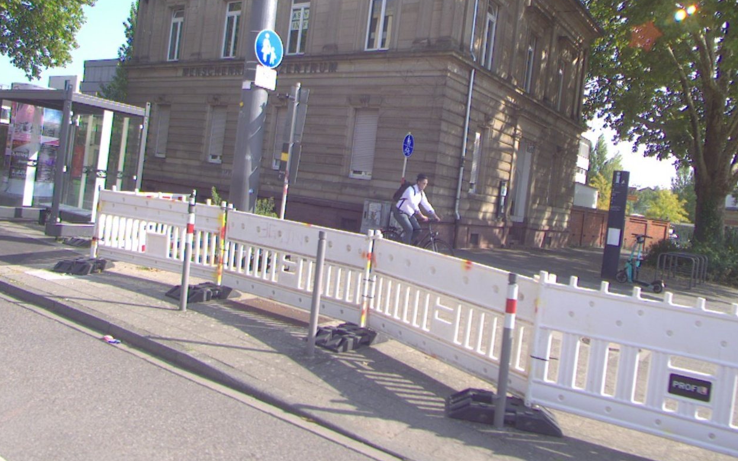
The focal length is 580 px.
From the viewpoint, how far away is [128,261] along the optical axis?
795 cm

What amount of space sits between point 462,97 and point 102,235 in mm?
11578

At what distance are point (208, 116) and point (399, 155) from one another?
29.4 feet

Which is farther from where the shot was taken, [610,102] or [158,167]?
[610,102]

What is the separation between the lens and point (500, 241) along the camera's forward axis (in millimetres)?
20476

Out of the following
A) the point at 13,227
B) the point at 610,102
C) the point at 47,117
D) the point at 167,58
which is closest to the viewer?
the point at 13,227

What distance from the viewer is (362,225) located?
17.4m

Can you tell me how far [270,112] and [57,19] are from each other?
13.8m

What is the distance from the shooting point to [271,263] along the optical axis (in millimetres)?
6743

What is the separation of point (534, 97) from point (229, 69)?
441 inches

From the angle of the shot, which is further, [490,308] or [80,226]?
[80,226]

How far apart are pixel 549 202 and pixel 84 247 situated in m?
19.8

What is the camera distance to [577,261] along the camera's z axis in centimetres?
1924

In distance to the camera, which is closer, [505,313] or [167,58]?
[505,313]

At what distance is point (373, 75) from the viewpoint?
1766 cm

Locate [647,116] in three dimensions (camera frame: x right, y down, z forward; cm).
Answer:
(1534, -602, 3186)

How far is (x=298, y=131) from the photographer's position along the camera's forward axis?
954cm

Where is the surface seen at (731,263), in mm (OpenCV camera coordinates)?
(12905, 1110, 20855)

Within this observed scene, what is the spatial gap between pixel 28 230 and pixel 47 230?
494mm

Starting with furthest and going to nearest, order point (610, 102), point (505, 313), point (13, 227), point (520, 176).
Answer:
point (610, 102) > point (520, 176) > point (13, 227) > point (505, 313)

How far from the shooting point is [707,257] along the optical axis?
21.5 m

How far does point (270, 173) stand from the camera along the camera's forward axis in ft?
65.9

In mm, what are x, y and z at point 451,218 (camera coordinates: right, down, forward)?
(2398, -334, 17098)
